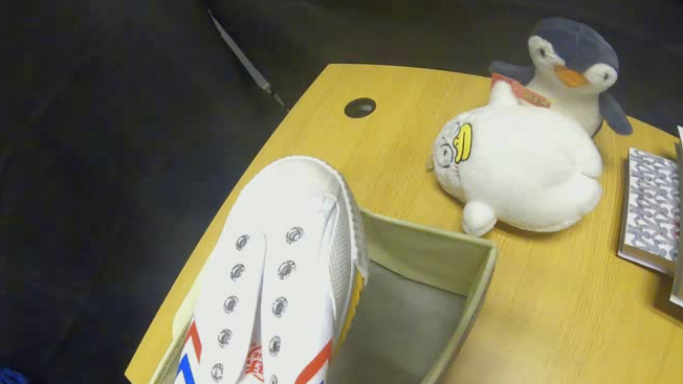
Which lies at the greater depth: the white shoe @ (271, 299) or the open grey-green fabric storage box @ (433, 326)? Reply in plain English. Of the white shoe @ (271, 299) and the open grey-green fabric storage box @ (433, 326), the one farther from the camera is the open grey-green fabric storage box.
Depth of the white plush duck @ (522, 167) from the viewer? Reply in plain English. The camera depth at the white plush duck @ (522, 167) is 313 millimetres.
Estimate how far from the lens the spot at pixel (313, 99) is. Reply in plain English. In camera coordinates, the spot at pixel (313, 99) has a depth of 703 millimetres.
Is the wooden table @ (565, 342) farther from the camera than the spot at pixel (533, 233)? No.
What's the camera's distance to the spot at pixel (238, 310)? Reply in plain English. The spot at pixel (238, 310) is at a depth of 139 millimetres.
Is the spot at pixel (212, 232) less than 200 millimetres away from where the picture was taken? No.
